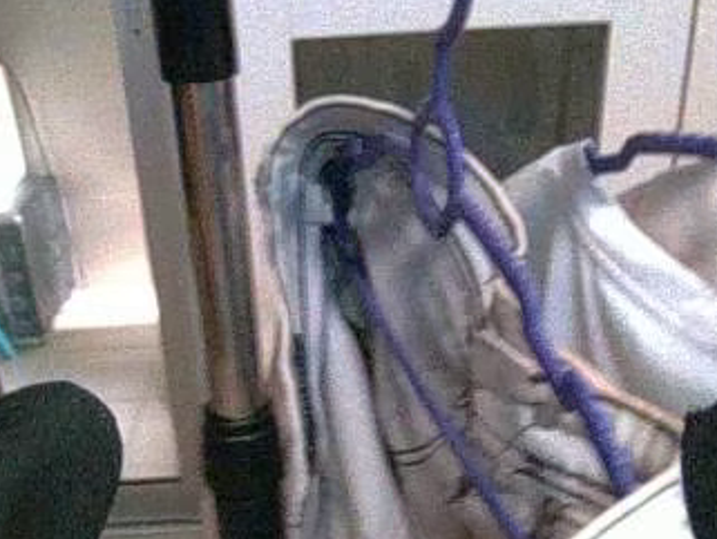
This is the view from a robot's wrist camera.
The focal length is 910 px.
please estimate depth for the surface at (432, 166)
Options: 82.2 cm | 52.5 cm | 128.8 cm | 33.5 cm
33.5 cm
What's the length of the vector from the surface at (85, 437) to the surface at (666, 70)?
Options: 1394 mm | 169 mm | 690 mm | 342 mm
690 mm
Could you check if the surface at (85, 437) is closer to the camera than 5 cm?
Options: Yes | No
No
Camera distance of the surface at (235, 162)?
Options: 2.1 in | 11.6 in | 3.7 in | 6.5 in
11.6 in
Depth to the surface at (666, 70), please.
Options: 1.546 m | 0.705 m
0.705 m
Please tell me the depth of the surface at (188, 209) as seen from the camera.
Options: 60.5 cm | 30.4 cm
30.4 cm
